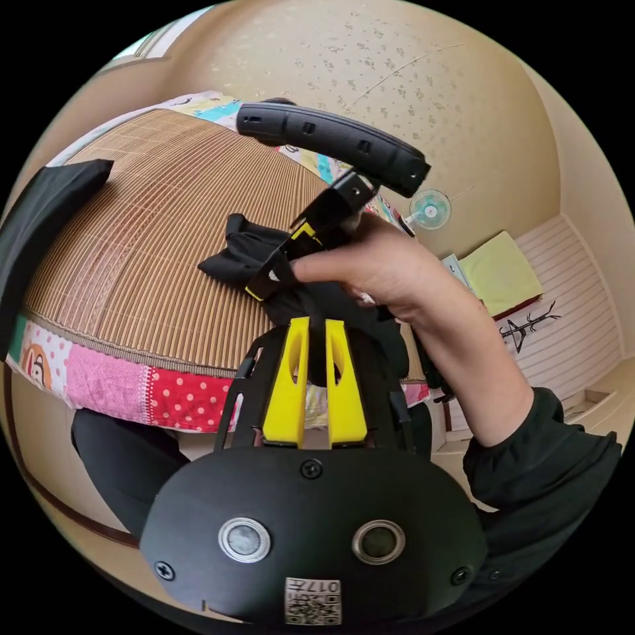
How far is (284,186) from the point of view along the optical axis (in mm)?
517

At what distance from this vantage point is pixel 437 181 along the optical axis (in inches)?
49.35

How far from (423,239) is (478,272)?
0.868 metres

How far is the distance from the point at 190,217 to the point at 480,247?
9.640 feet

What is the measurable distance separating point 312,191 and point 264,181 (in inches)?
9.43

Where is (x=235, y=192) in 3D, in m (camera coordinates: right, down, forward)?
(-0.215, -0.332, 0.373)

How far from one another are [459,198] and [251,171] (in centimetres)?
207.0

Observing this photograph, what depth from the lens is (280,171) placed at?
0.547 m

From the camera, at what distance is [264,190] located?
44.4 centimetres

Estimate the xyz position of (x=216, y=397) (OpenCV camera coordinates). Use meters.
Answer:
(-0.142, 0.100, 0.222)

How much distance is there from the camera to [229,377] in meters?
0.236

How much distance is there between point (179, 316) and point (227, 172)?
442 mm

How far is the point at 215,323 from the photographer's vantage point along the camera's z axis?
0.824 ft

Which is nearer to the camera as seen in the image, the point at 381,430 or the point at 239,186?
the point at 381,430

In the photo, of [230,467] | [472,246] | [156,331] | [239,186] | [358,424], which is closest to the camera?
[230,467]

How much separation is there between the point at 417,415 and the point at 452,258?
2282mm

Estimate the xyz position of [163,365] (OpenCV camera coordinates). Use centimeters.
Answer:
(-20.0, 5.2, 18.4)

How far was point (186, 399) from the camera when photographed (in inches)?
7.67

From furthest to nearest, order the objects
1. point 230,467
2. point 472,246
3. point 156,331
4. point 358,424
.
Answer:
point 472,246 → point 156,331 → point 358,424 → point 230,467

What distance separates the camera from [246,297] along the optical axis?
0.970 ft

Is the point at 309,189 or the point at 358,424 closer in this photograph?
the point at 358,424

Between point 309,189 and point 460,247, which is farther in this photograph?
point 460,247

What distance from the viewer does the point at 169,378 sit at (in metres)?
0.185
